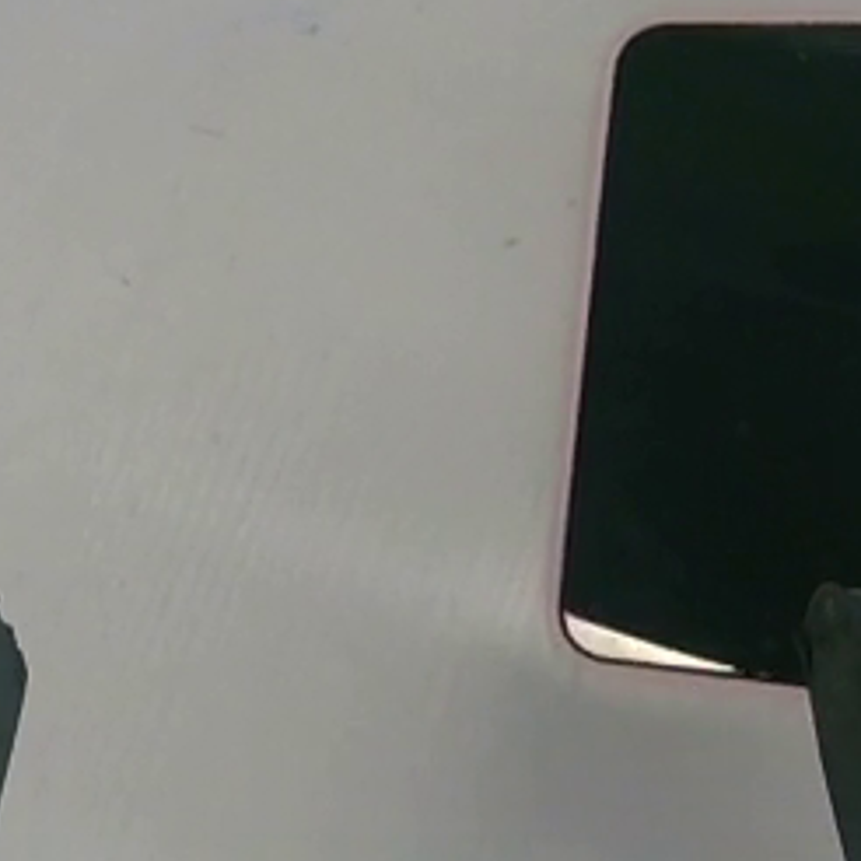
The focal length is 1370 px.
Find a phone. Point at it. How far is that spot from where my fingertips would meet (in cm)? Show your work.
Where the fingertips would meet: at (411, 621), depth ≈ 14.9 cm
Phone: at (743, 477), depth ≈ 29.7 cm
Ahead = object depth - fingertip depth = 29.7 - 14.9 = 14.8 cm
Right of the fingertips ≈ 7.1 cm
Down from the fingertips ≈ -1.4 cm
Total distance = √(ahead² + right² + down²) = √(14.8² + 7.1² + (-1.4)²) = 16.5 cm
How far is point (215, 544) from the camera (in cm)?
32.7
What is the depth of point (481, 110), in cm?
32.8
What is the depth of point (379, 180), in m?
0.331
